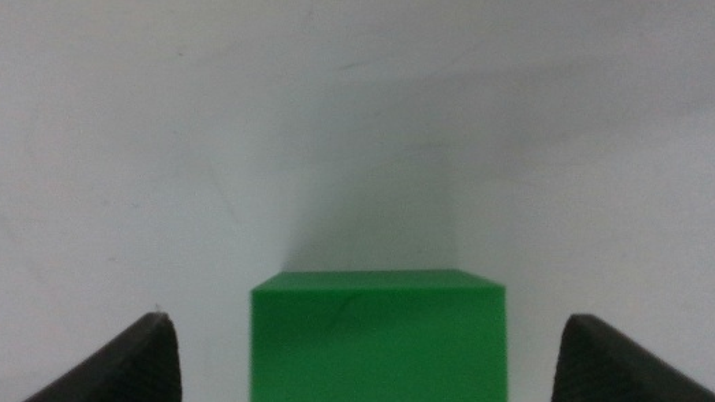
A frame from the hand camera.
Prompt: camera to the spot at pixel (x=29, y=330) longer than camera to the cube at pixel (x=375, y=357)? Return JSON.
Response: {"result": true}

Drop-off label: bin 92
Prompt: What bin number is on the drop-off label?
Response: Bin 92

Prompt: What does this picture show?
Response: A green block sits on a scuffed, pale surface between two dark gripper fingertips.

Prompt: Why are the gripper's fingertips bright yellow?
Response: They aren't yellow; the fingertips are black or very dark.

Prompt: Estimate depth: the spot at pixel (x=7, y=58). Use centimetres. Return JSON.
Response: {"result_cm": 16.2}

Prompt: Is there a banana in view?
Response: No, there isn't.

